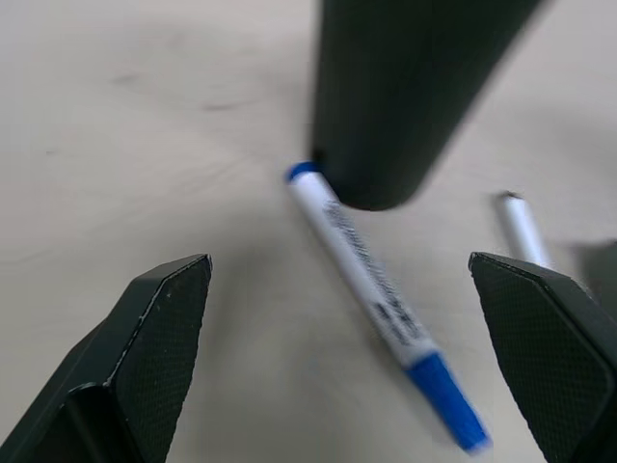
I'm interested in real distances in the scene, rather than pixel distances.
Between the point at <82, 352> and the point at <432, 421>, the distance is 115 mm.
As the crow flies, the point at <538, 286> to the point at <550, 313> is 6 mm.
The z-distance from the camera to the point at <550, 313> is 69 mm.
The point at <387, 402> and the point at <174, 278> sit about 91 mm from each other.
